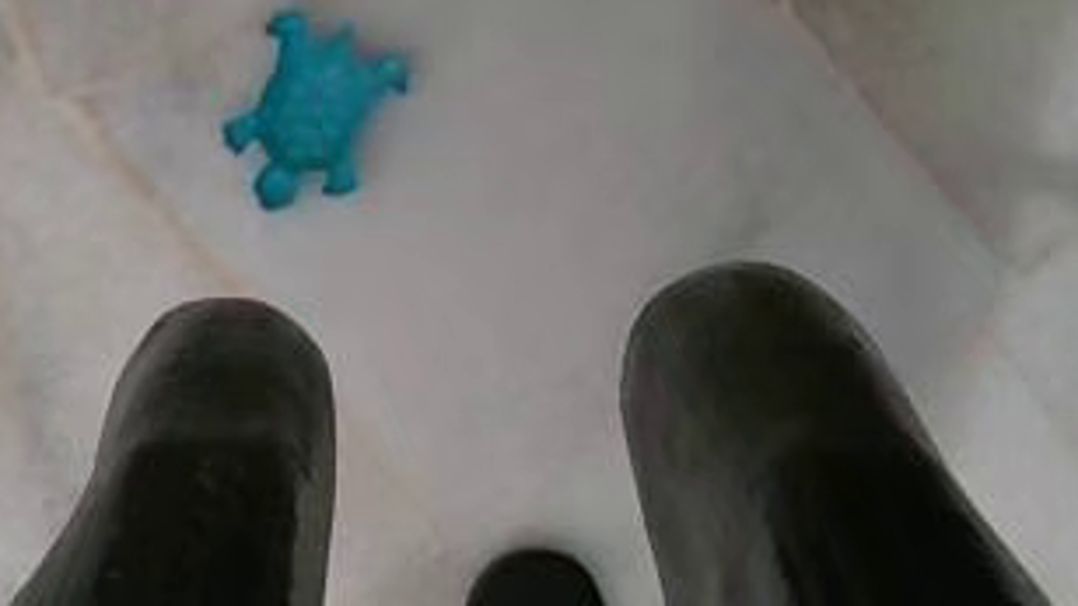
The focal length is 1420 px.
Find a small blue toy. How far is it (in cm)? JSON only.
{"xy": [320, 96], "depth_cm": 66.5}
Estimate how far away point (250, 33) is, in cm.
67.5
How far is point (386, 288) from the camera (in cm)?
66.5
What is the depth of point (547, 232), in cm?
67.0
